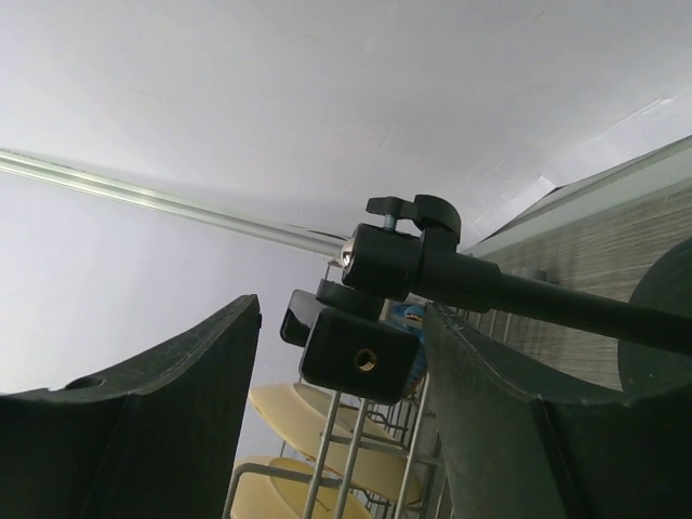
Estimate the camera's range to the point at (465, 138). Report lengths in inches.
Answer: 13.3
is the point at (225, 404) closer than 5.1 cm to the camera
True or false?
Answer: false
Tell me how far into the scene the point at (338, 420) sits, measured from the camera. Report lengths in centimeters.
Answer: 38.7
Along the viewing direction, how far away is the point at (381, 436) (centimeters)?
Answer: 38.3
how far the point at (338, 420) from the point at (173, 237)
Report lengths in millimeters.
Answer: 500
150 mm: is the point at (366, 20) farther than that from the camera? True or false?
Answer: true
